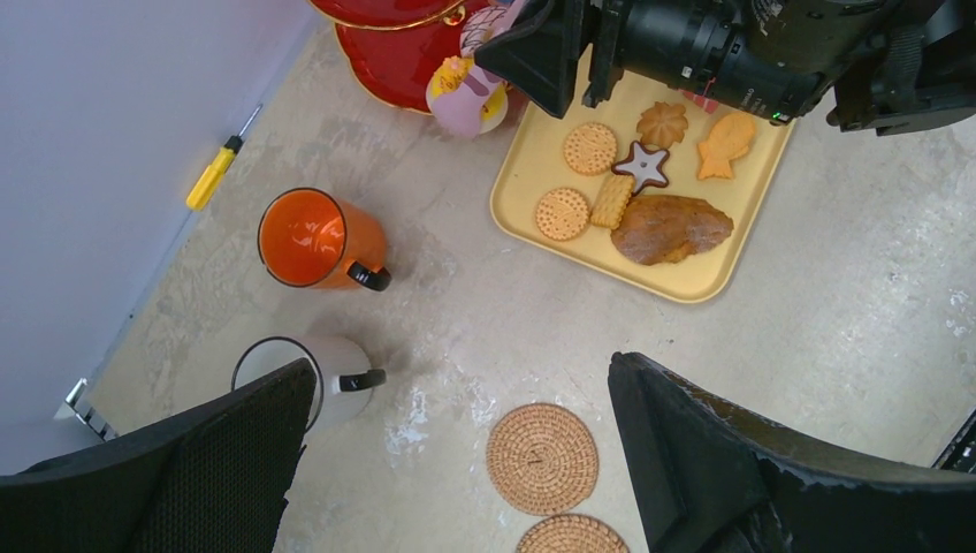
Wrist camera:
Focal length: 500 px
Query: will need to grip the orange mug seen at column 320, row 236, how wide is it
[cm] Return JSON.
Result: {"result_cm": 11.1}
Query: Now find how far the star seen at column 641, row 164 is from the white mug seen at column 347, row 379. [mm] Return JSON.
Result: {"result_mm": 313}
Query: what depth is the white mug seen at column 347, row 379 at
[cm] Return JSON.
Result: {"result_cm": 40.4}
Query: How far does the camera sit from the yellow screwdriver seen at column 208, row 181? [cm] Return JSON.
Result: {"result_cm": 55.7}
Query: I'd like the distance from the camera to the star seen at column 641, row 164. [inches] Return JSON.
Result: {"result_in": 17.2}
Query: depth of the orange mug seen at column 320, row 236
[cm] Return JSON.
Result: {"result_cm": 48.1}
